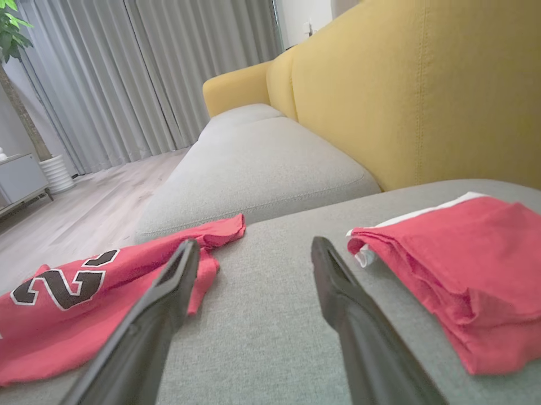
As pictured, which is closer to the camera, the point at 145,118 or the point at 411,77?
the point at 411,77

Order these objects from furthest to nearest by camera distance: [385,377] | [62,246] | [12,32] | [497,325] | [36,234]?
1. [12,32]
2. [36,234]
3. [62,246]
4. [497,325]
5. [385,377]

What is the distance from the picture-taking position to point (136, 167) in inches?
122.00

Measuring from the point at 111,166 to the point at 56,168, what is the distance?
30.93 inches

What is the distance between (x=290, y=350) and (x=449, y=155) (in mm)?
474

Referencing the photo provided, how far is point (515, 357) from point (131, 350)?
0.200 m

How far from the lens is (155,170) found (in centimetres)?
274.7

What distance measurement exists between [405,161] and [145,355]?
578 millimetres

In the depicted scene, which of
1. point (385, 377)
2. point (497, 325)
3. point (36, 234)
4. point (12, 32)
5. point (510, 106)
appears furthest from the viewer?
point (12, 32)

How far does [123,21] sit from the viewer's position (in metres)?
3.012

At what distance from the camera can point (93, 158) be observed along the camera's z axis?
136.75 inches

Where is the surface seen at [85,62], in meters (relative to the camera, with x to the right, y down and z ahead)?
(-2.098, -1.605, 3.098)

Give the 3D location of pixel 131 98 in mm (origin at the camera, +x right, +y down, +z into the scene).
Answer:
(-1660, -1245, 3282)

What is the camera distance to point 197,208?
58.9 centimetres

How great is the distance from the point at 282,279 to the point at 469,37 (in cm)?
46.3

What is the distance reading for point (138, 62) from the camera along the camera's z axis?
317.0 centimetres

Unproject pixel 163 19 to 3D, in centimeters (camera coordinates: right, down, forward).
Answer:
(-116.1, -199.3, 305.8)

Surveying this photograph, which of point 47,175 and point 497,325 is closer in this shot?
point 497,325

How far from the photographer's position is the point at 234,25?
3.162m

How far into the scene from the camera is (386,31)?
1.705 ft

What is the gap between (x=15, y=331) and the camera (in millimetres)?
228

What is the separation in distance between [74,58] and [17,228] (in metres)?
2.117

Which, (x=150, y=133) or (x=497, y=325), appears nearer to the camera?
(x=497, y=325)
